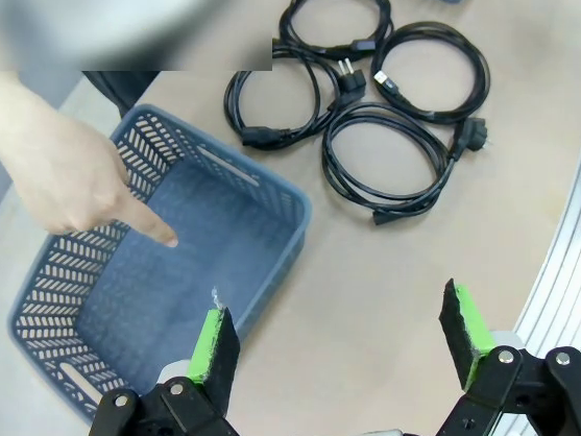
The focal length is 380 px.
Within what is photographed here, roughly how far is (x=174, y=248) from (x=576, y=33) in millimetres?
753

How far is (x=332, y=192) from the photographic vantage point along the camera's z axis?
45.7cm

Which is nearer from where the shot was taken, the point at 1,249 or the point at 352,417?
the point at 352,417

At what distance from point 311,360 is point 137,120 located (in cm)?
33.1

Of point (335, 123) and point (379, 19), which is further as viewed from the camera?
point (379, 19)

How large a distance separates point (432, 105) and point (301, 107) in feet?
0.579

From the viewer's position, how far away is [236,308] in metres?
0.432

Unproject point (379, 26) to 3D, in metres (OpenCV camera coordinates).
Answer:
(0.128, -0.275, 0.488)

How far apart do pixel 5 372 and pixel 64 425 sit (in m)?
0.439

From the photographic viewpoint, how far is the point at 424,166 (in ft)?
1.488

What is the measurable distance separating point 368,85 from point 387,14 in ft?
0.424

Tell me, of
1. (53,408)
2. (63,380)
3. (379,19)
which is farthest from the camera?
(53,408)

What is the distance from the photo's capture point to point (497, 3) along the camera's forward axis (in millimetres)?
503

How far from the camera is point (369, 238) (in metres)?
0.440

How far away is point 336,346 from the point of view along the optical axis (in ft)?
1.361

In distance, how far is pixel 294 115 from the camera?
1.593ft

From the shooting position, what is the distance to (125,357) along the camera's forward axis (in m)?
0.430

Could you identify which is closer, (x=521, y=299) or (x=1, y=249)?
(x=521, y=299)

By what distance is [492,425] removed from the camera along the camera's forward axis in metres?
0.067

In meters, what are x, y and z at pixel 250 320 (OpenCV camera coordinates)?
(-0.039, 0.101, 0.361)

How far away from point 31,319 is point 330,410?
0.367 m

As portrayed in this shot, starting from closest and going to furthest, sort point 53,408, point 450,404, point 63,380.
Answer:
point 63,380 → point 450,404 → point 53,408

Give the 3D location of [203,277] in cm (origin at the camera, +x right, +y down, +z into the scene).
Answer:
(-10.4, 7.2, 44.4)
